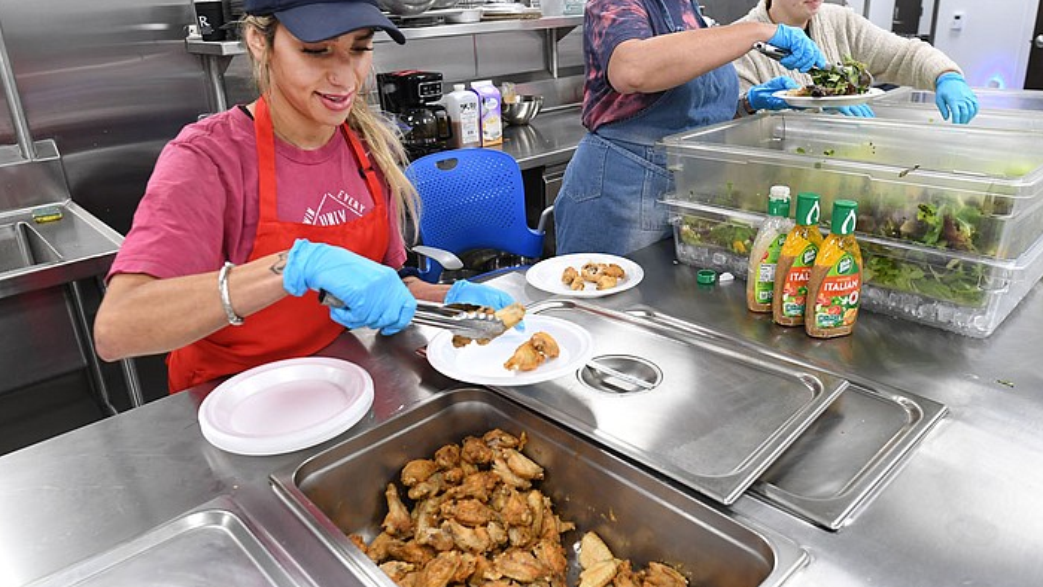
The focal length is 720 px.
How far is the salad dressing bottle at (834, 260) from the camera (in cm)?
136.6
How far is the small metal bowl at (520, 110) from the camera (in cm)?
398.2
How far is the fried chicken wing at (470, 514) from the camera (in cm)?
109.5
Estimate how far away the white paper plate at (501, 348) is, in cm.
132.9
